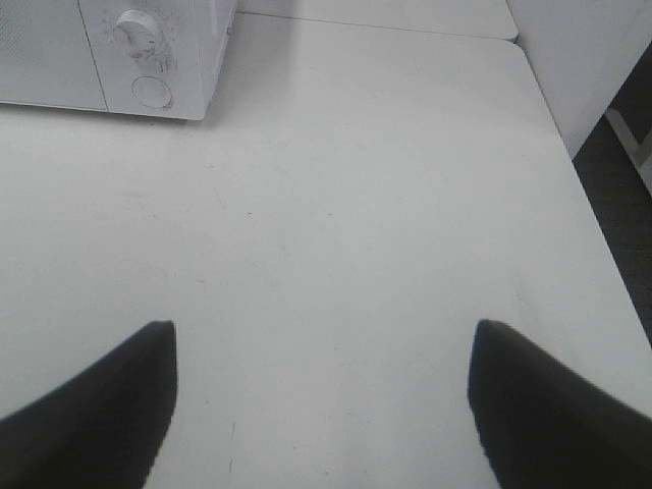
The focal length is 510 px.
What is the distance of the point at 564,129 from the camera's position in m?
0.584

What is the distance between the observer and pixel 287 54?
62.6cm

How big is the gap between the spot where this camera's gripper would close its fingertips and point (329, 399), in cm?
25.5

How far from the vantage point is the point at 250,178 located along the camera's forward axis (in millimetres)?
486

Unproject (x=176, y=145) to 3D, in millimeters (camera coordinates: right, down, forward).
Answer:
(-148, -79, 506)

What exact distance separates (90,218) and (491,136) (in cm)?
41.7

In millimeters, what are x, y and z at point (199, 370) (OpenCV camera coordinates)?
(-90, 103, 363)

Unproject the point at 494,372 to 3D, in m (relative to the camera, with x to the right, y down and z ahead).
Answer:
(0.035, 0.031, 0.107)

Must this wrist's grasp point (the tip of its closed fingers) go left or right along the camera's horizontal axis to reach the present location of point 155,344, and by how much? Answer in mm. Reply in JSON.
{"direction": "left", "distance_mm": 34}

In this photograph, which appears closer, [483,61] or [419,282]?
[419,282]

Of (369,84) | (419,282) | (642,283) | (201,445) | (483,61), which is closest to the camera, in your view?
(201,445)

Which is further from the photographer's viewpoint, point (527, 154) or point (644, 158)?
point (644, 158)

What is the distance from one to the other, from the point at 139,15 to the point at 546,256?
405mm

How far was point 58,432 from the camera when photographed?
0.236 ft

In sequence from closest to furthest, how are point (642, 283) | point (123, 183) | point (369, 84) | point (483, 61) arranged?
point (123, 183) → point (369, 84) → point (483, 61) → point (642, 283)

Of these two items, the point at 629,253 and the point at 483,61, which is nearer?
the point at 483,61

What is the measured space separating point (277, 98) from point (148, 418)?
50.2 centimetres

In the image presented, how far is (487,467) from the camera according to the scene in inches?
13.41

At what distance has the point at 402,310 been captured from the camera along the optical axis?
0.410 metres

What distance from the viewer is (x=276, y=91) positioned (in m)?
0.578

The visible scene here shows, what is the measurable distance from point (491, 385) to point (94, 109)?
49.1cm

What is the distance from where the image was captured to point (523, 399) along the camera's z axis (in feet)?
0.314

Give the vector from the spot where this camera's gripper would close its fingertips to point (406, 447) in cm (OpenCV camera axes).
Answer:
(5.4, 11.8, 22.3)

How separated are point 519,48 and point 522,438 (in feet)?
2.289

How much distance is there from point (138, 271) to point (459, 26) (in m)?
0.550

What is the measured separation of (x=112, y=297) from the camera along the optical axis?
39.3 centimetres

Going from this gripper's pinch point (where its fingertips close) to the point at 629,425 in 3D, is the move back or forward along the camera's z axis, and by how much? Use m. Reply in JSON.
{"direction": "back", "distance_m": 0.044}
